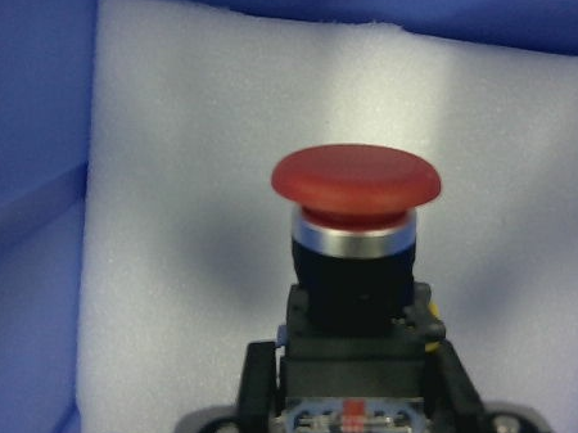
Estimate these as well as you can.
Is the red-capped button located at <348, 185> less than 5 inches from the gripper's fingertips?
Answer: Yes.
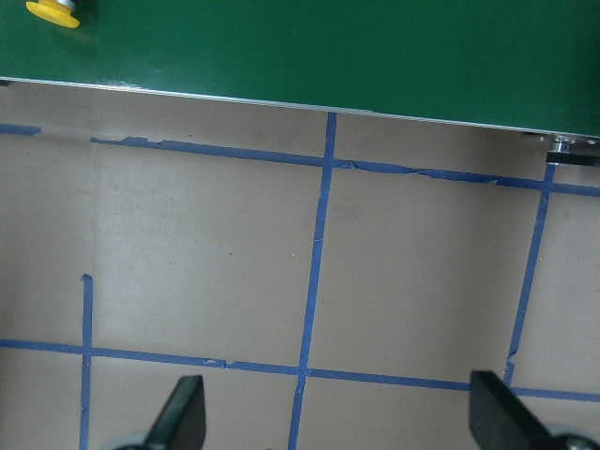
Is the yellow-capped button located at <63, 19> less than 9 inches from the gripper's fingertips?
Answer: No.
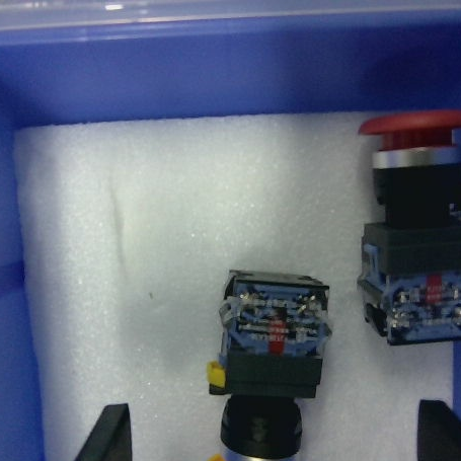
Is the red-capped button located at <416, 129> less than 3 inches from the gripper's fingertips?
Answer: No.
